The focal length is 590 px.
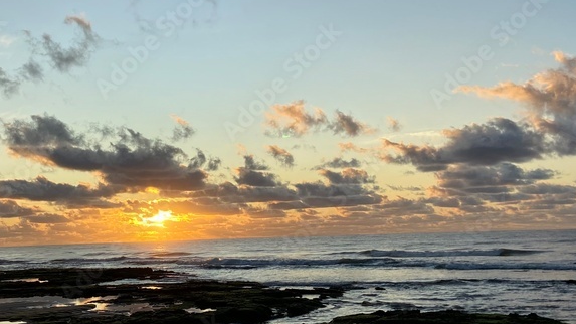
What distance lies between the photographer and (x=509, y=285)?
180 ft

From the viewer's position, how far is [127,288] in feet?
172

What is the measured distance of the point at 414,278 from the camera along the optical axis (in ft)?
215

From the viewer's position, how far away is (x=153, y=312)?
3391 centimetres

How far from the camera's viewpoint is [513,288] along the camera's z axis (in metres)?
52.3

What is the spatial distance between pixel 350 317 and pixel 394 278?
114ft

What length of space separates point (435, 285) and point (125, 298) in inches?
1145

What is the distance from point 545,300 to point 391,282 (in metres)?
19.6

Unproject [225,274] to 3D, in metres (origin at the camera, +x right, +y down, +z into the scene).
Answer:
(-8.35, 14.94, 76.68)

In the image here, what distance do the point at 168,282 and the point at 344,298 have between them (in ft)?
73.8

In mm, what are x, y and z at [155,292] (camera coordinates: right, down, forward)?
(-11105, 10920, 47557)

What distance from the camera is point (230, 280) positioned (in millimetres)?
63841

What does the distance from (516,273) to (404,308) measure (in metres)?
34.9

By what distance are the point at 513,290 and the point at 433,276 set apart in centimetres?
1727

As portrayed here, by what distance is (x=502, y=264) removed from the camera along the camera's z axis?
8188 cm

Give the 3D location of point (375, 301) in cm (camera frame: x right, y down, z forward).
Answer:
(624, 1021, 4342)

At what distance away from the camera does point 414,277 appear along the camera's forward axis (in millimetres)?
66928

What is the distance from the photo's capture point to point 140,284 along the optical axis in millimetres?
57637

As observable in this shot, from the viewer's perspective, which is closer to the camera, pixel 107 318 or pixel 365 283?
pixel 107 318
